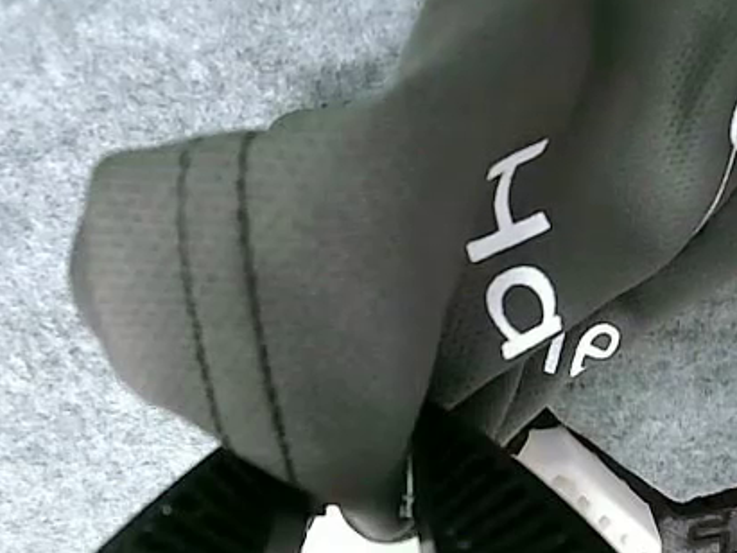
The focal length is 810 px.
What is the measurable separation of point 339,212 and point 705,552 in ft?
0.72

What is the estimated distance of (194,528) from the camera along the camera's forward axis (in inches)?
3.87

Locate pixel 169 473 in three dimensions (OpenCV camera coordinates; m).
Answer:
(-0.060, 0.059, 0.247)

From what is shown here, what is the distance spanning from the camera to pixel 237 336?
0.318 feet

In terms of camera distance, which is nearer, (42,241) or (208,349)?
(208,349)

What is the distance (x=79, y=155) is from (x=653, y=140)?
0.12 m

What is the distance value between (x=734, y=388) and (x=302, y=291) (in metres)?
0.15

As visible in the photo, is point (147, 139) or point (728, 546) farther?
point (728, 546)

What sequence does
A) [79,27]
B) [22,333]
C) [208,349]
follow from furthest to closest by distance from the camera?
[22,333], [79,27], [208,349]

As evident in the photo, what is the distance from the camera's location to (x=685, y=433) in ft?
0.72

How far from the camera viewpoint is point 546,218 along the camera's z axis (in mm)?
147

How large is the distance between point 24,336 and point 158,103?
0.08m

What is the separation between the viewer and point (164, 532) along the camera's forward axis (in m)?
0.10

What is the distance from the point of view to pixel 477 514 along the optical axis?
98 millimetres

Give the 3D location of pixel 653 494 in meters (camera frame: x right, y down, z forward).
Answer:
(0.086, 0.066, 0.244)

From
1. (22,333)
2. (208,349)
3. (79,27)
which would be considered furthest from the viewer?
(22,333)

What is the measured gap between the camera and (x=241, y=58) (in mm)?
174

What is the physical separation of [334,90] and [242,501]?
101mm

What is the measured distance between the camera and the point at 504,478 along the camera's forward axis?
10.4 centimetres

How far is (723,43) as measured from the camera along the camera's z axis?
0.14 metres

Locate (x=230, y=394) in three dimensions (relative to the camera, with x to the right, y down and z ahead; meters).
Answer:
(-0.017, 0.014, 0.100)

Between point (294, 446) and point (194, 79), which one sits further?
point (194, 79)
